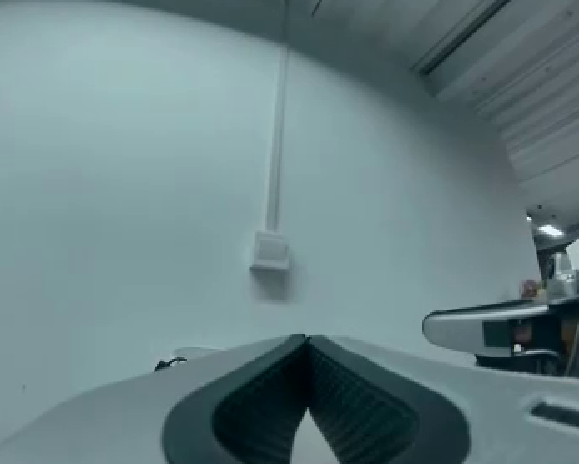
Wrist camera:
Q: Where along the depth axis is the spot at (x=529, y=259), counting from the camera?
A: Roughly 1276 mm
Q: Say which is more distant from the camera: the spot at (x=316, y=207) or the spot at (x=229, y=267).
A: The spot at (x=316, y=207)
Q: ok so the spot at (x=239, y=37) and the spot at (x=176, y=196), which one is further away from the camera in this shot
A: The spot at (x=239, y=37)
